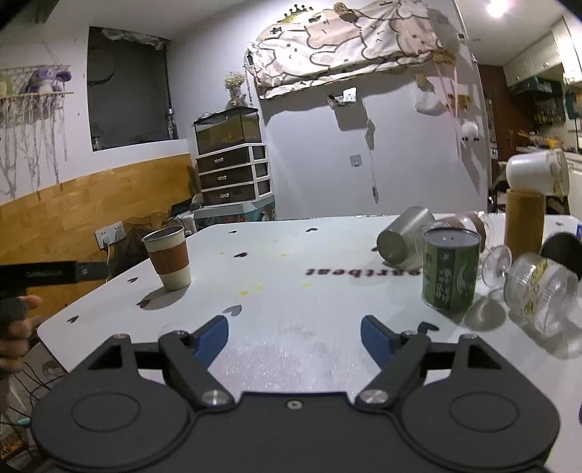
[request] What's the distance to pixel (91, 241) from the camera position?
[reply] approximately 92.7 cm
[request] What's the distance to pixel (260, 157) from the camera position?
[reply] approximately 124.6 cm
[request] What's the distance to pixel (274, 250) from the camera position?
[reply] approximately 54.8 cm
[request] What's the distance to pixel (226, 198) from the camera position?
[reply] approximately 125.6 cm
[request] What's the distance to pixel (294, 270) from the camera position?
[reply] approximately 44.2 cm
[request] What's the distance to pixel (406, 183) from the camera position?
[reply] approximately 112.4 cm
